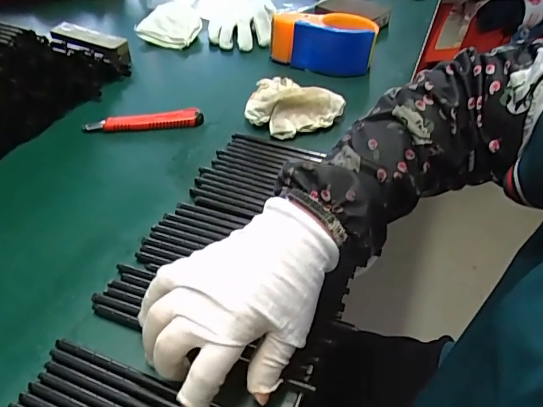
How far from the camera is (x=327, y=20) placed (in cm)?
60.8

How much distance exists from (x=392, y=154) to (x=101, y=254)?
9.91 inches

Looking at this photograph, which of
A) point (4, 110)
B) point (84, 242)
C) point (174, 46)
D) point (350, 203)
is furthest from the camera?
point (174, 46)

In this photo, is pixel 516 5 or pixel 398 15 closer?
pixel 398 15

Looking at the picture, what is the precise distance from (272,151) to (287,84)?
130mm

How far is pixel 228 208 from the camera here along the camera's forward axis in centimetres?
40.6

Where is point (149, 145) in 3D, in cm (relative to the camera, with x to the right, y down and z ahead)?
(-13.7, -6.5, 48.4)

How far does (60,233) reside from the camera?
385 millimetres

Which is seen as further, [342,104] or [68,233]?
[342,104]

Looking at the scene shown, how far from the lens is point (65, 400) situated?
11.03 inches

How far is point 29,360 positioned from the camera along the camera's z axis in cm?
30.0

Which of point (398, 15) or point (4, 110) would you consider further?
point (398, 15)

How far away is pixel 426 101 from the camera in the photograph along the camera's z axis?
315 mm

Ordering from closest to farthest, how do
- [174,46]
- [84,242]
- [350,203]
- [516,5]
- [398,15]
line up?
[350,203] < [84,242] < [174,46] < [398,15] < [516,5]

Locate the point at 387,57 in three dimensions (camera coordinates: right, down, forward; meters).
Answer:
(0.169, -0.214, 0.649)

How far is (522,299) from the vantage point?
0.824ft

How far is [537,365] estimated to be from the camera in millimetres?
222

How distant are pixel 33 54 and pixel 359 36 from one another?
392 mm

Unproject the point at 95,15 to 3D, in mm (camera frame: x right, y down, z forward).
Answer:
(-343, -366, 831)

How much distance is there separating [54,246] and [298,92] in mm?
300

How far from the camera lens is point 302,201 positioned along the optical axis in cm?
29.2

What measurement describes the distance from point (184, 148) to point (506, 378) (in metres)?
0.358

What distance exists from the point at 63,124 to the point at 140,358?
33.1 cm
